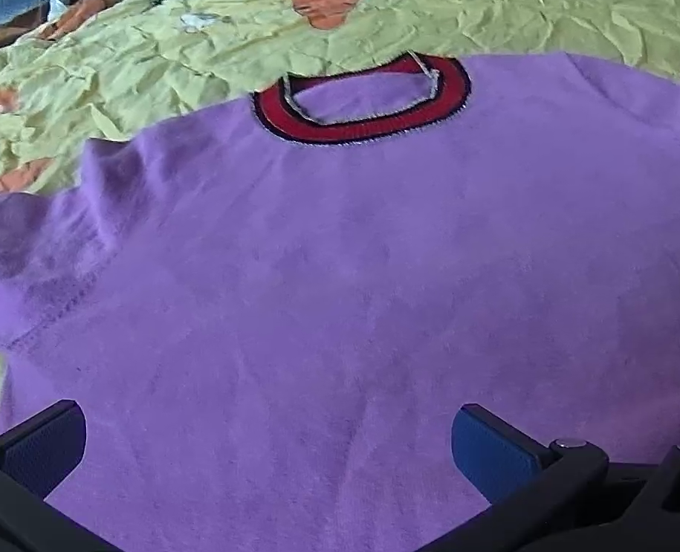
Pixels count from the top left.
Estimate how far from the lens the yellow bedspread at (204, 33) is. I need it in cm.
Around 55.7 cm
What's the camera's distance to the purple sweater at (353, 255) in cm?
Around 29.7 cm
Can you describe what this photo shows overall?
A purple garment with a red and black neckline is spread out on a crumpled yellow-green cloth with orange patches. The two dark fingers of a gripper reach in from the bottom of the view.
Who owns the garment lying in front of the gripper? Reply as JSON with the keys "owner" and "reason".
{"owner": null, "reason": "The photo doesn't show who the garment belongs to."}
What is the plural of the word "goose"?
Geese
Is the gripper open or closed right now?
Open
